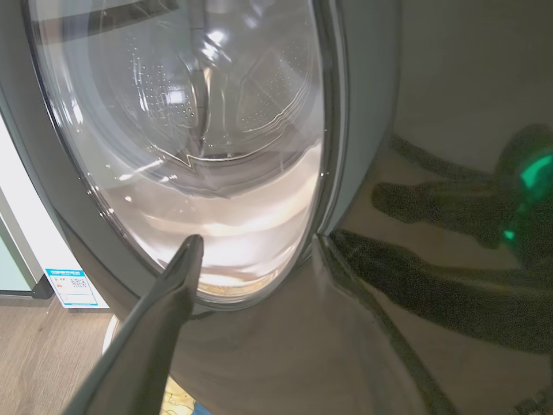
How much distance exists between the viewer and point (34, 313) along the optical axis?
0.554 meters

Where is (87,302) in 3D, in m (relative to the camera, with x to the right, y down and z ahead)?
(-0.376, 0.191, 0.535)

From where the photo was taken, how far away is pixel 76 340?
1.711ft

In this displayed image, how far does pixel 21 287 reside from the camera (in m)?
0.489

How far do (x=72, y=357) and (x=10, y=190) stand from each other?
33.3 centimetres

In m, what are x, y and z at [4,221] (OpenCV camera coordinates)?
(-0.414, 0.021, 0.393)

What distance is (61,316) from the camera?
55.5cm

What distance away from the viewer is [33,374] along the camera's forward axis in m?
0.465

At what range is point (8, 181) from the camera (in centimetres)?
35.2

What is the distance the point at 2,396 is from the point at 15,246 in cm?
26.2

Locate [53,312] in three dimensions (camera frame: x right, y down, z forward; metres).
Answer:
(-0.472, 0.223, 0.562)

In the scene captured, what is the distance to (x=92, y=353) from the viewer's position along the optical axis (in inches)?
20.20

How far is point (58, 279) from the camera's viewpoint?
0.485 m

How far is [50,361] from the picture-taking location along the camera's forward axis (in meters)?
0.487
